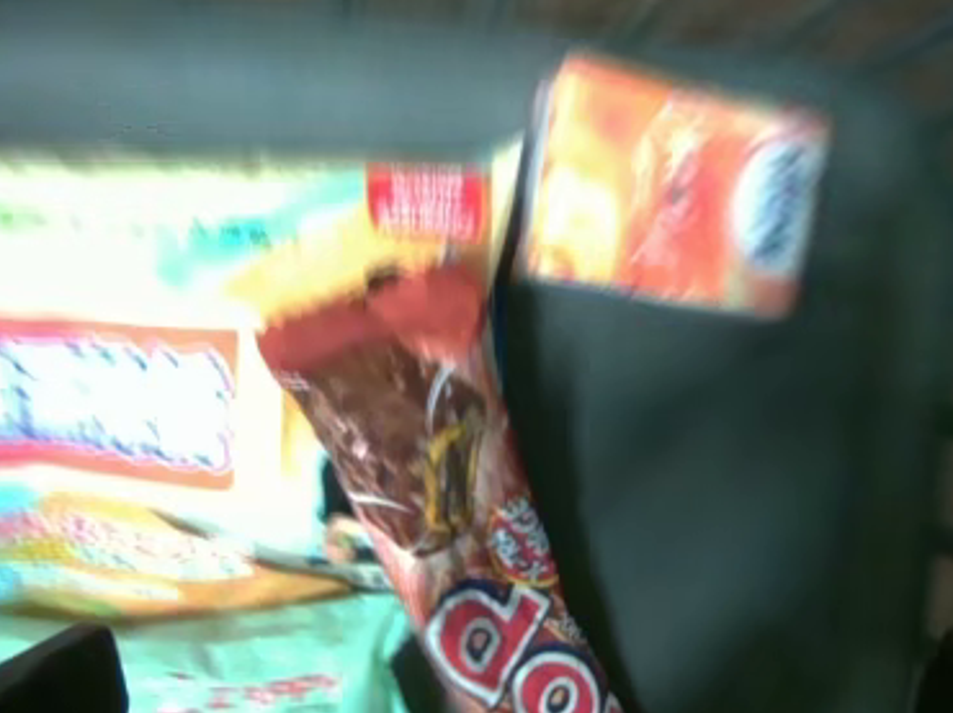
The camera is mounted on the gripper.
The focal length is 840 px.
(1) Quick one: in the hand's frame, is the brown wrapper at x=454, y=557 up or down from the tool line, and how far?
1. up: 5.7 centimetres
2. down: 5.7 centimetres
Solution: 2
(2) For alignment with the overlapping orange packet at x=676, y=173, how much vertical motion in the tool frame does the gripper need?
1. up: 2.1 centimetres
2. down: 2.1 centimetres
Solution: 1
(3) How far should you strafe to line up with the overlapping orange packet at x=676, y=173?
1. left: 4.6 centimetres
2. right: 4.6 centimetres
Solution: 2
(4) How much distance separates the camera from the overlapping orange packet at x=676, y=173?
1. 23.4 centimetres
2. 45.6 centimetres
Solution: 1
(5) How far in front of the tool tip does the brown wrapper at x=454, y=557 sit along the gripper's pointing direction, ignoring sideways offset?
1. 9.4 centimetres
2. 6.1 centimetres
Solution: 1
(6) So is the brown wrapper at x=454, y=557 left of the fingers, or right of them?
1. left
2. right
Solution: 1
